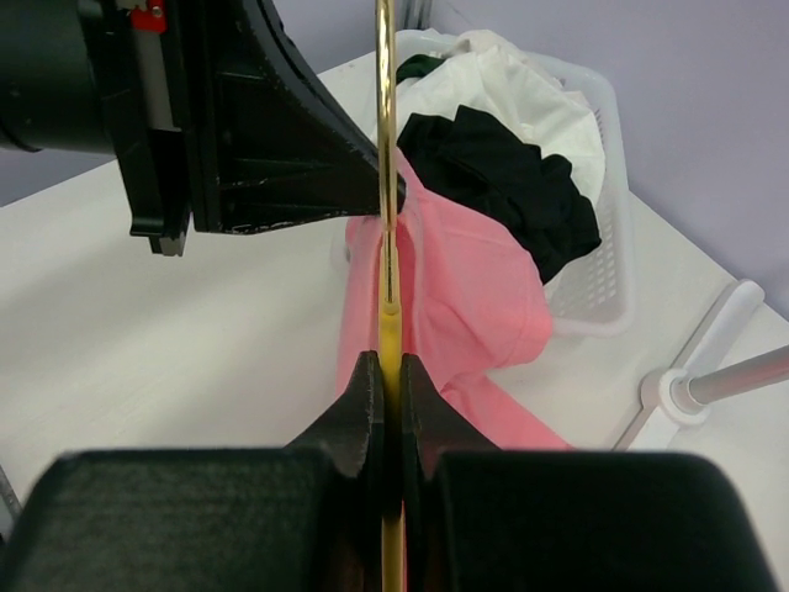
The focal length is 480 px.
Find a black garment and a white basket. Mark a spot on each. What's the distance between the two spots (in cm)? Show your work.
Black garment: pixel (466, 159), depth ≈ 41.4 cm
White basket: pixel (593, 292), depth ≈ 45.2 cm
Offset across the image ≈ 16.9 cm
Depth offset = 45.2 - 41.4 = 3.8 cm
Total distance = √(offset across the image² + depth offset²) = √(16.9² + 3.8²) = 17.3 cm
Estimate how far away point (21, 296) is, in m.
0.446
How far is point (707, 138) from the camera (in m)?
0.515
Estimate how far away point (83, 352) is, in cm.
42.9
